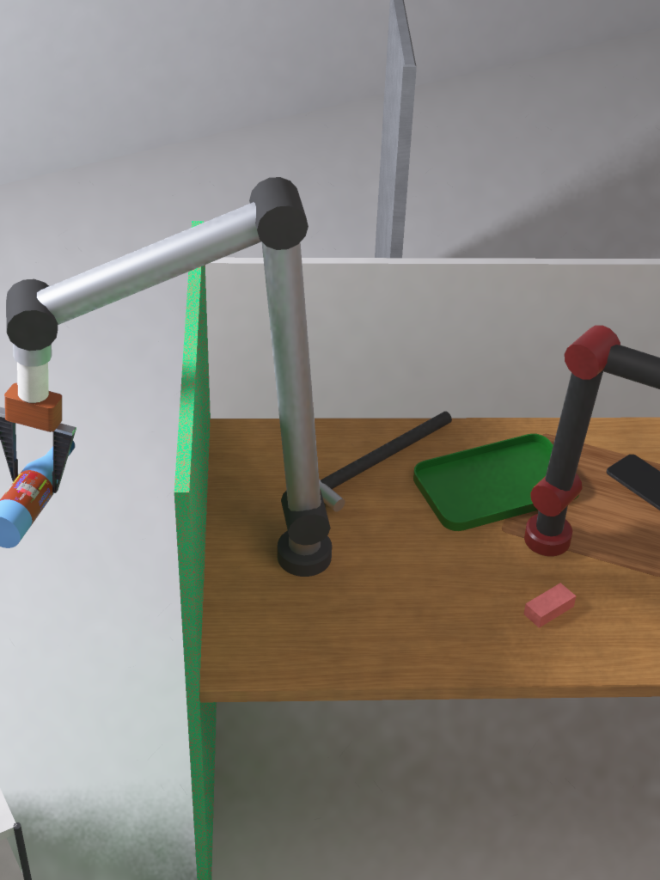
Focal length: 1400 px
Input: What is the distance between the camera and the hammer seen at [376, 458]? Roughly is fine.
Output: 8 feet.
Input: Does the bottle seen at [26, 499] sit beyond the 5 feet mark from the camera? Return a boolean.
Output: True
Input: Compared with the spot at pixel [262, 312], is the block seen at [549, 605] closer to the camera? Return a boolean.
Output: True
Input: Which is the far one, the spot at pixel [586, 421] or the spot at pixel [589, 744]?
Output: The spot at pixel [589, 744].
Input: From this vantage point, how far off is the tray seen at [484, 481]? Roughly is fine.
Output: 8 feet.
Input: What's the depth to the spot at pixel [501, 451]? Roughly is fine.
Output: 8 feet.
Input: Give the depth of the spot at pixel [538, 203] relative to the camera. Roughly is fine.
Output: 15 feet.
